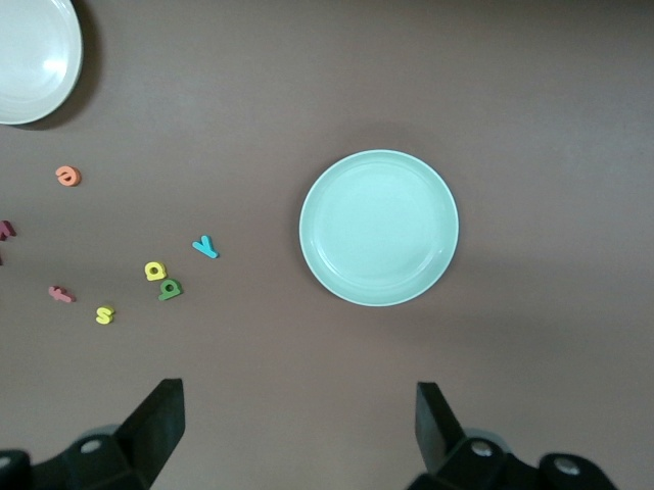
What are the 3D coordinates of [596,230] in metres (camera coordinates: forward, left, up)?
(0.511, -0.348, 0.022)

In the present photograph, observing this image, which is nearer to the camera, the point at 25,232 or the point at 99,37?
the point at 99,37

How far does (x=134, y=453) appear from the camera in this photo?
0.372 feet

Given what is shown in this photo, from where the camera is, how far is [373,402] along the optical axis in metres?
0.57

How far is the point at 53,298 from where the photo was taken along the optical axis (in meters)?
0.56

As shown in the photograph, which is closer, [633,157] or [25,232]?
[633,157]

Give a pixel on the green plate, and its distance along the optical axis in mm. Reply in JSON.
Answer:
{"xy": [378, 229], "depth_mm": 515}

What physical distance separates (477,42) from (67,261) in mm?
610

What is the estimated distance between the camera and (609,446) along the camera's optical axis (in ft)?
1.86

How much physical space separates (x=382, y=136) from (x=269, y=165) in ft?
0.49

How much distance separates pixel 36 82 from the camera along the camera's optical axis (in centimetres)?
49.4

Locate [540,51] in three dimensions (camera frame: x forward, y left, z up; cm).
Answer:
(47.3, -25.4, 23.6)

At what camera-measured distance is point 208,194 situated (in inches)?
20.49

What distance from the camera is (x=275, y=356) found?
0.56 meters

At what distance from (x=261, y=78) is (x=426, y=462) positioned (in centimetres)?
47.2

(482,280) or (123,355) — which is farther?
(123,355)

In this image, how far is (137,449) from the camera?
0.11 m

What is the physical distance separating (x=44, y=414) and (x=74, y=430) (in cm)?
5.0
